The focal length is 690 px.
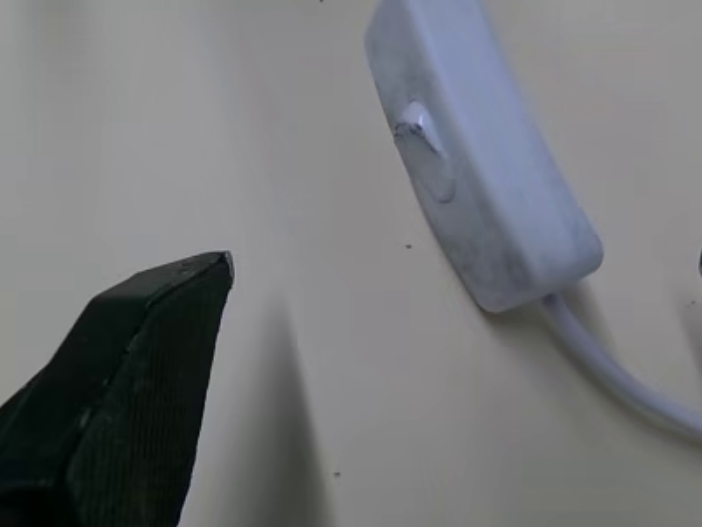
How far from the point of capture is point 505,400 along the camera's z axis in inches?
4.90

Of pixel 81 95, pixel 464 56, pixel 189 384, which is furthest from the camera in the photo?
pixel 81 95

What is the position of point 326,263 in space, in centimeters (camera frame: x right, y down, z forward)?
(-0.5, 0.0, 13.7)

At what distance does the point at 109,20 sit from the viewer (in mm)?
164

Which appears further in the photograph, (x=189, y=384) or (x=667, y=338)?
(x=667, y=338)

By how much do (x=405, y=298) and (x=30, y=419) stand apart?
0.259ft

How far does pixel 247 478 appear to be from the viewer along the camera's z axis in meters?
0.12

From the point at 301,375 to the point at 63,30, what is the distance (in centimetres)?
10.2

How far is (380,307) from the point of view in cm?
13.3

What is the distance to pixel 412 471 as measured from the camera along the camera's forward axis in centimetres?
12.2

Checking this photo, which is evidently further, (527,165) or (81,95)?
(81,95)

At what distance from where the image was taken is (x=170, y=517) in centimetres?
8.3

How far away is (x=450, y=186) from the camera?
118mm

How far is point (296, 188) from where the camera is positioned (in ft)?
0.47

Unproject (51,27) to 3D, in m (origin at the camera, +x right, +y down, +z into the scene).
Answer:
(-0.071, -0.056, 0.164)

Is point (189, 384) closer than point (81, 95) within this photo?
Yes

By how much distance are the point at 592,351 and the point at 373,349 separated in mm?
40

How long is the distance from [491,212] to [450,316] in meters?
0.03

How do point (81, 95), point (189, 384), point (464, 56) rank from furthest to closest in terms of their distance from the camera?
point (81, 95) → point (464, 56) → point (189, 384)

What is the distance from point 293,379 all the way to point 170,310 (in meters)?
0.05

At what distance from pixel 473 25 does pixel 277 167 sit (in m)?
0.05

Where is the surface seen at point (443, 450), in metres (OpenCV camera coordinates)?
(0.016, 0.033, 0.122)

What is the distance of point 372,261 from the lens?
13.6cm
